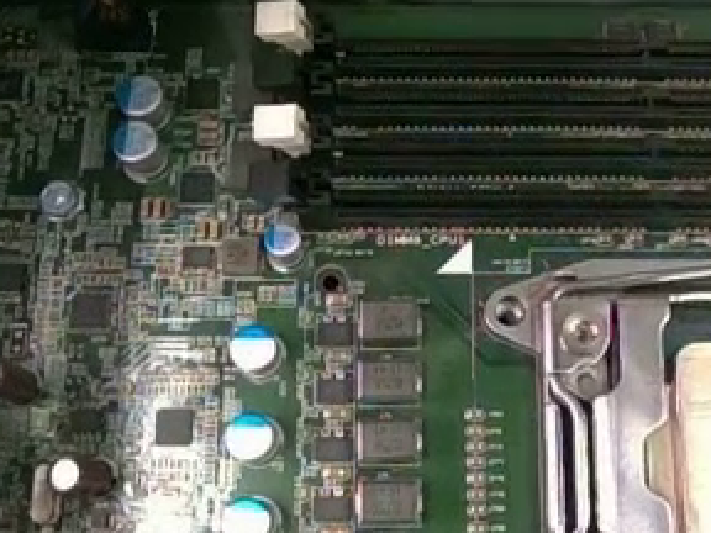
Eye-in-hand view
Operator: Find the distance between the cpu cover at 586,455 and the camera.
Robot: 16 cm.
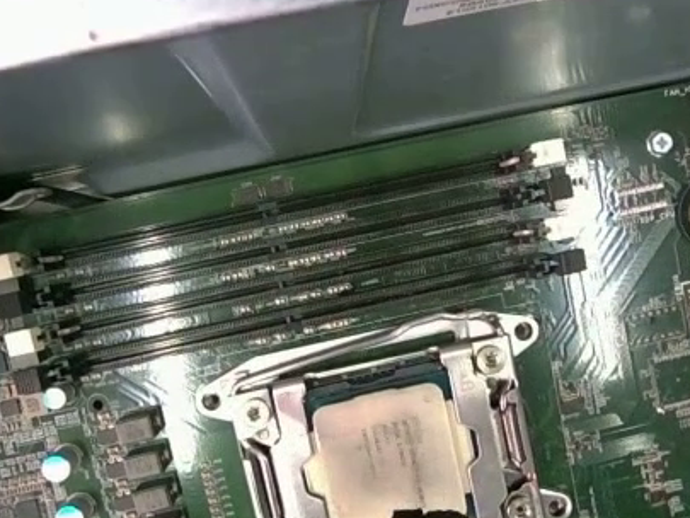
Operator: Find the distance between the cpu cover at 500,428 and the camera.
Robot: 19 cm.
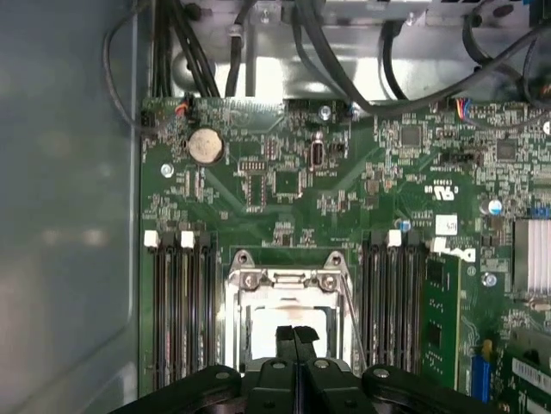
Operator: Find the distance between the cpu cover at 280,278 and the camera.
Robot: 20 cm.
